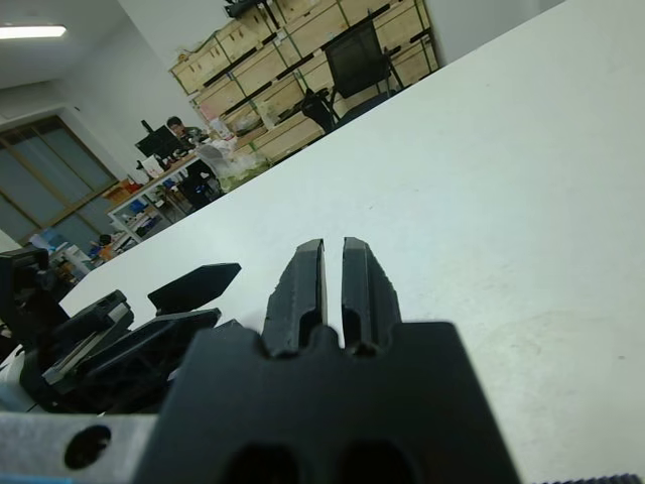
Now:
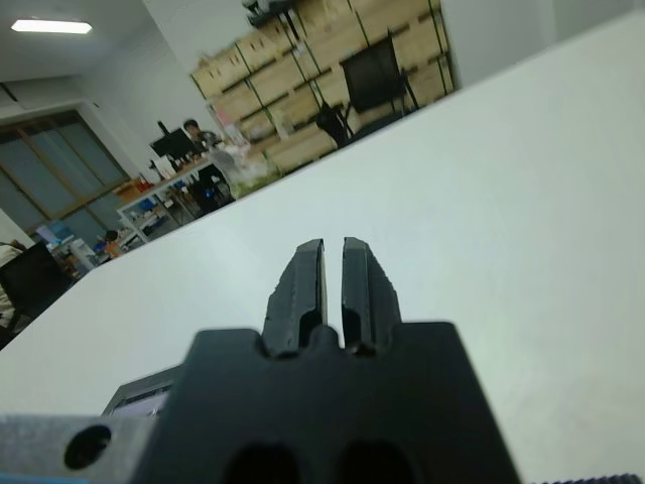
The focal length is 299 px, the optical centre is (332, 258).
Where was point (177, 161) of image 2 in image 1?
[165, 160]
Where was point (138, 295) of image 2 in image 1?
[137, 293]
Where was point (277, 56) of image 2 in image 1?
[257, 46]
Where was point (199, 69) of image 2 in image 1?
[179, 64]
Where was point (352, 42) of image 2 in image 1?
[332, 26]
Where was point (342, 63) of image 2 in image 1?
[323, 47]
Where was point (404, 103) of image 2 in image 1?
[389, 84]
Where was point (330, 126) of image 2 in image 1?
[315, 112]
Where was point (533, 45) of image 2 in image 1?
[516, 17]
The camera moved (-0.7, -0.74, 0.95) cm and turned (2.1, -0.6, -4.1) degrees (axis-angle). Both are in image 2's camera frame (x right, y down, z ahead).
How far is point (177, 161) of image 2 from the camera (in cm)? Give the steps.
In image 1: (165, 160)
Lens distortion: small
With the camera's turn undone = (165, 160) rotated by (-2.1, 0.6, 4.1) degrees = (178, 161)
Parallax in x = 178 - 177 = 1 px, too small to triangulate
Depth by eye ≈ 352.6 cm
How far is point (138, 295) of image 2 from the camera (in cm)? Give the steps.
In image 1: (137, 293)
Lens distortion: small
With the camera's turn undone = (137, 293) rotated by (-2.1, 0.6, 4.1) degrees = (138, 290)
Parallax in y = 290 - 295 = -5 px, too small to triangulate
Depth by eye ≈ 48.5 cm
